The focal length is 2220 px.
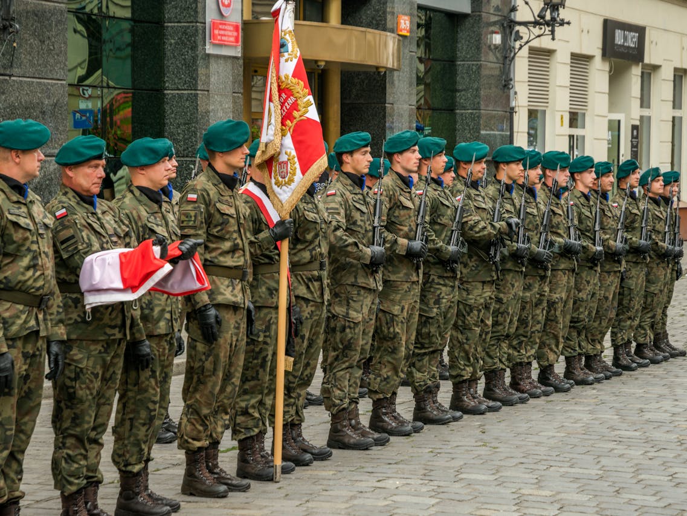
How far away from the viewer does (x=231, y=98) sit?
28.5 meters

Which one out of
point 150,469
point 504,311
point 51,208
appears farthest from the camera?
point 504,311

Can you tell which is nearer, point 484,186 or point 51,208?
point 51,208

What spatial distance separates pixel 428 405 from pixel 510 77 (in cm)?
2379

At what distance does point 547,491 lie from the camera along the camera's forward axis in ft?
40.5

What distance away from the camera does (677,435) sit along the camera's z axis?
603 inches

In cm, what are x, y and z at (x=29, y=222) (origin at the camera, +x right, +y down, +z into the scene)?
(-144, -16, 1019)

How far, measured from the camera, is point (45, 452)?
14.4 metres

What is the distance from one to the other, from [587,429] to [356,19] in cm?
1879

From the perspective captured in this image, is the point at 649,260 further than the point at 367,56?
No

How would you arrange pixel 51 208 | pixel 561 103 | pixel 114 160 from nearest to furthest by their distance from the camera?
pixel 51 208
pixel 114 160
pixel 561 103

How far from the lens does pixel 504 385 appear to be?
717 inches

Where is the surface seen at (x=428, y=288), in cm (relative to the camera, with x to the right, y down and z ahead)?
(63, 22, 1648)

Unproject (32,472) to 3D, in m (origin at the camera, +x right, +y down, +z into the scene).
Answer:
(-1.88, 1.29, 13.37)

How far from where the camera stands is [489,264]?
57.1ft

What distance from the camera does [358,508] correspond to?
11.6 meters

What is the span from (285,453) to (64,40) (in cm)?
1153

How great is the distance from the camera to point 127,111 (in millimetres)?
27927

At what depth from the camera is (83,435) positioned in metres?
10.7

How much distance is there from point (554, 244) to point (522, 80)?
22107mm

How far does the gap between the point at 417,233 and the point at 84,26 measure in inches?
445

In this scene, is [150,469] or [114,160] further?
[114,160]

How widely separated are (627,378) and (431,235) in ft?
16.1
